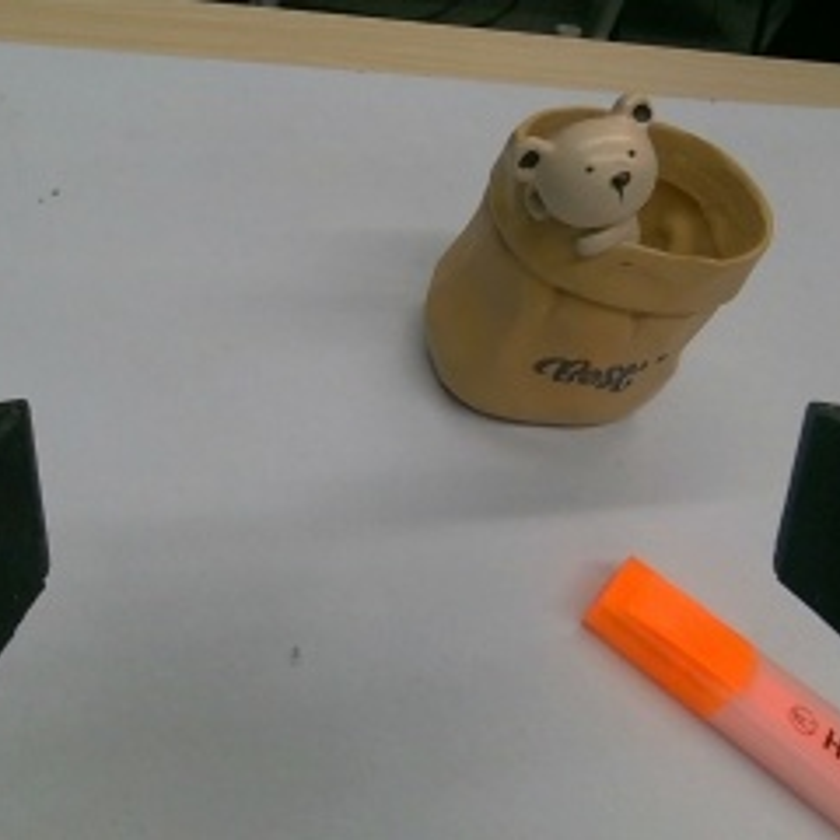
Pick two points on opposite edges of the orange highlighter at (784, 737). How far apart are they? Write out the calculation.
Actual span ≈ 2.3 cm
Edges: (765, 763), (817, 693)
Span in pixels = sqrt((817 - 765)^2 + (763 - 693)^2) = 87 px
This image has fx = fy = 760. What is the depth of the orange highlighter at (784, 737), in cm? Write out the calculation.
Distance from the camera = focal length * actual span / span in pixels = 760 * 2.3 / 87 = 20.1 cm
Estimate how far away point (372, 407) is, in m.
0.25
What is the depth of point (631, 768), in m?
0.19
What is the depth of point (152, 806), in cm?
16.8
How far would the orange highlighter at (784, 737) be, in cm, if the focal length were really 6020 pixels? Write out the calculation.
Distance from the camera = focal length * actual span / span in pixels = 6020 * 2.3 / 87 = 159.1 cm
